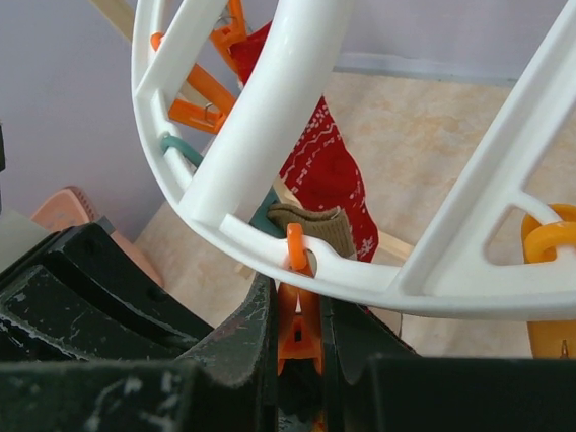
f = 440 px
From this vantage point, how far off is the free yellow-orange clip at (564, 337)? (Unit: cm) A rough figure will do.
The camera is 9cm from the free yellow-orange clip at (564, 337).
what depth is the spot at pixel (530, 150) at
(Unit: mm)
Approximately 87mm.
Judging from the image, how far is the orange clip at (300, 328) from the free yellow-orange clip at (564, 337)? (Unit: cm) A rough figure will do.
Best guess: 6cm.
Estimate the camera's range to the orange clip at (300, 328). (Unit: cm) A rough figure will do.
Close to 12cm.
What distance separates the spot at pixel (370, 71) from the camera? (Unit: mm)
It's 777mm away.
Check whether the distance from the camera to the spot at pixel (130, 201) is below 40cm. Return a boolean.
false
